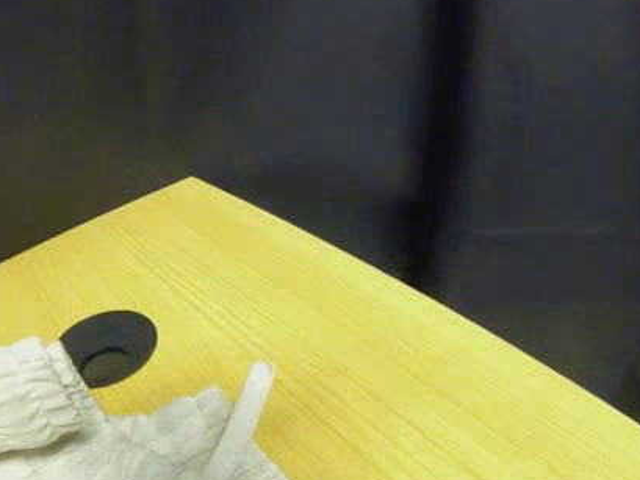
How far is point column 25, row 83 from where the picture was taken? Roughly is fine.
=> Point column 25, row 83 sits about 0.27 metres away.
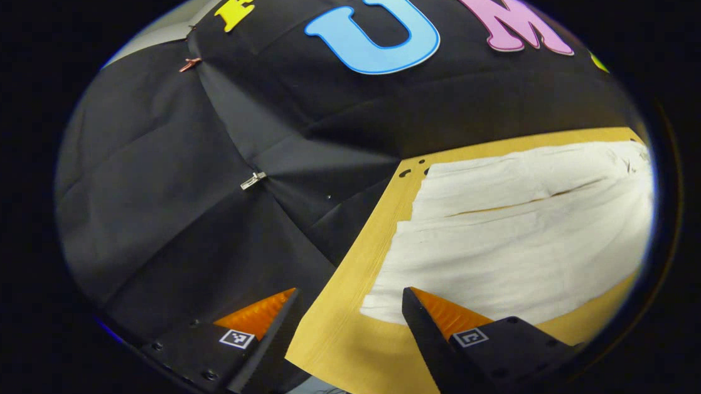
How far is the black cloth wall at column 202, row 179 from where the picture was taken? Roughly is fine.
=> The black cloth wall at column 202, row 179 sits about 0.58 metres away.
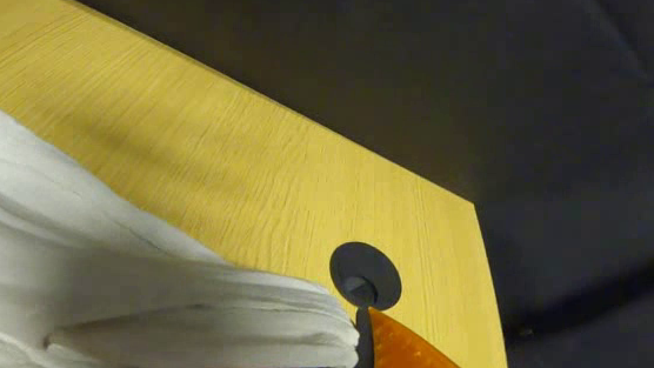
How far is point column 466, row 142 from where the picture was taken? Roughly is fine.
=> Point column 466, row 142 sits about 0.30 metres away.
